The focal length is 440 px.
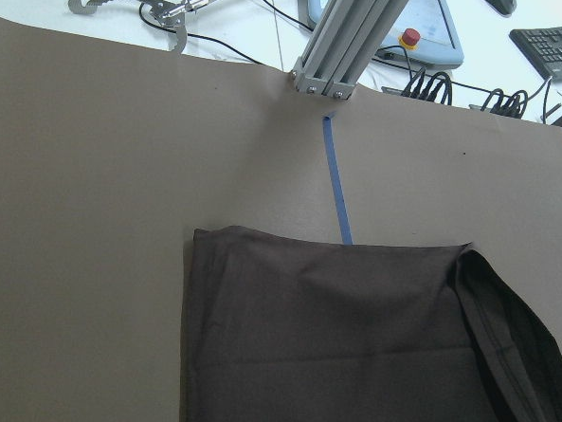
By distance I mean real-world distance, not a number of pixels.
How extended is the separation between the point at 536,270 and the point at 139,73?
46.3 centimetres

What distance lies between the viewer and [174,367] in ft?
1.022

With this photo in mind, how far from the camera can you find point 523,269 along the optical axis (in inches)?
18.50

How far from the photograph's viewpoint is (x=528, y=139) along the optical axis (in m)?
0.594

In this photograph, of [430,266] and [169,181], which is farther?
[430,266]

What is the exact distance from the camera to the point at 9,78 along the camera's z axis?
38.2 cm

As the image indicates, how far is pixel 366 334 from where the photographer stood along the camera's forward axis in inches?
14.60

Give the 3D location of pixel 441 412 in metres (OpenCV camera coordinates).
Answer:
(0.130, 0.164, 0.356)

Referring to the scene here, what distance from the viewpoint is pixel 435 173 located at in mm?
500

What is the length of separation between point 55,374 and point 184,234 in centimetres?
13.4

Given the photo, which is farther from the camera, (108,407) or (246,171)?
(246,171)

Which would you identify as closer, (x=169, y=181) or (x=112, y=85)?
(x=169, y=181)

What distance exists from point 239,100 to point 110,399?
0.300 metres

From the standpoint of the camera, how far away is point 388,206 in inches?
17.81

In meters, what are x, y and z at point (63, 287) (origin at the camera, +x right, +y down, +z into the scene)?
(-0.154, 0.055, 0.314)

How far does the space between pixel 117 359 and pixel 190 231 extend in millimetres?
113

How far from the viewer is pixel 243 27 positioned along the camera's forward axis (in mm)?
679
